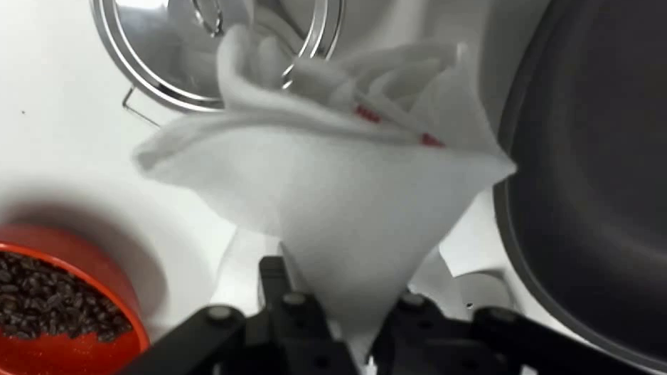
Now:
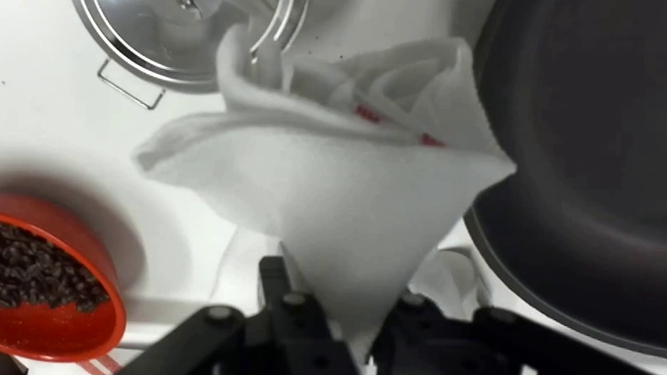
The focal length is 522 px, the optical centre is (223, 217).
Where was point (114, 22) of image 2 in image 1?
[139, 49]
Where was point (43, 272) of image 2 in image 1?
[63, 303]
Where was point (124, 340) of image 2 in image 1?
hidden
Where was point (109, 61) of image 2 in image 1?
[133, 90]
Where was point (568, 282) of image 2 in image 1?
[612, 304]
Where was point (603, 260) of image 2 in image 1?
[646, 280]
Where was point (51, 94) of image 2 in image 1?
[72, 123]
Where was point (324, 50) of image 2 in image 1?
hidden
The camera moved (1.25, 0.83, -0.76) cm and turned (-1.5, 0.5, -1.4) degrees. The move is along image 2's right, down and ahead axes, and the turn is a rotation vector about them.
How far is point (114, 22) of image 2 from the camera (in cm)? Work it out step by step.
In image 1: (139, 49)
Lens distortion: small
Corrected for the turn = (139, 49) rotated by (1.5, -0.5, 1.4) degrees = (138, 31)
Parallax in x = 138 - 114 = 24 px
Pixels from centre = 138 - 223 = -85 px
Depth = (focal length · move right - pixels from centre · move ahead) / parallax = (522 · 1.25 - (-85) · (-0.76)) / 24 = (652.5 - 64.6) / 24 = 587.9 / 24 = 24.5 cm
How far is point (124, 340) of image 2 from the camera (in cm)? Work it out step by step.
In image 1: hidden, so can't triangulate
Depth by eye ≈ 47.4 cm
